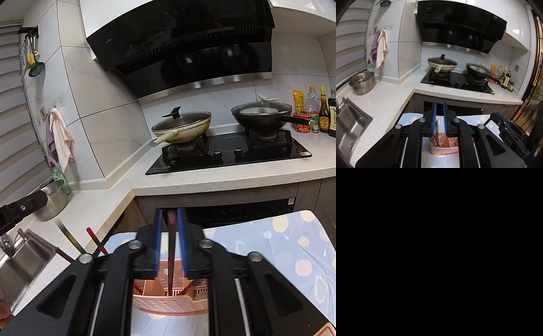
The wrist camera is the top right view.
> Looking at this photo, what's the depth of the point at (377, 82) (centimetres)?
58.4 cm
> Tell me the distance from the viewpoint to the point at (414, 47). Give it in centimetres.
77.8 cm
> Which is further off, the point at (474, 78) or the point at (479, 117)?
the point at (474, 78)
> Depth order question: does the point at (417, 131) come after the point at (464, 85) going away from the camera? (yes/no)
no
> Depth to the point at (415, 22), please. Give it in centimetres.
59.3 cm
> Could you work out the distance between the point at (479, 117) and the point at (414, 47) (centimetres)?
88.9 cm
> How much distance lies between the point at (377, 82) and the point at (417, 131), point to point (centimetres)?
77.5 cm
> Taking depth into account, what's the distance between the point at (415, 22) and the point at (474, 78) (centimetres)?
87.1 cm
